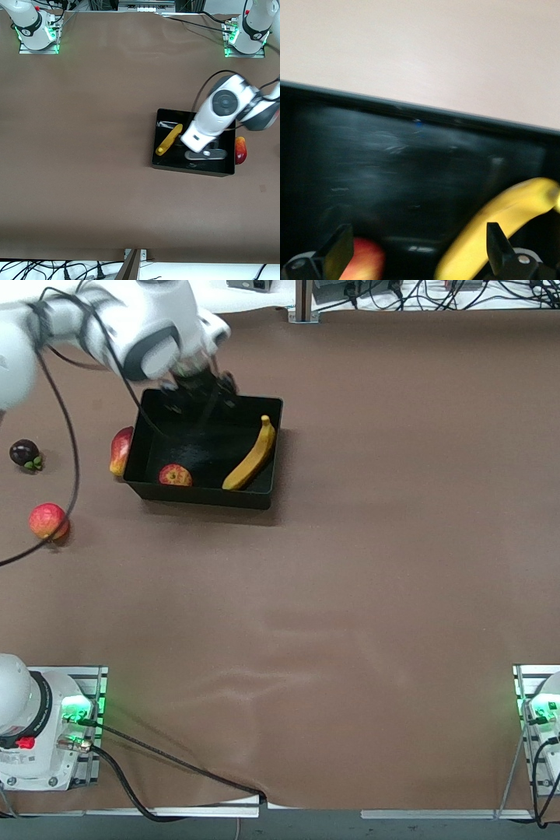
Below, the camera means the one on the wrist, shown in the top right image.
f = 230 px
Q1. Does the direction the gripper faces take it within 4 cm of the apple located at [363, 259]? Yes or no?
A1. no

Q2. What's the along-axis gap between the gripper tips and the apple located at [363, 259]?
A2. 2.9 in

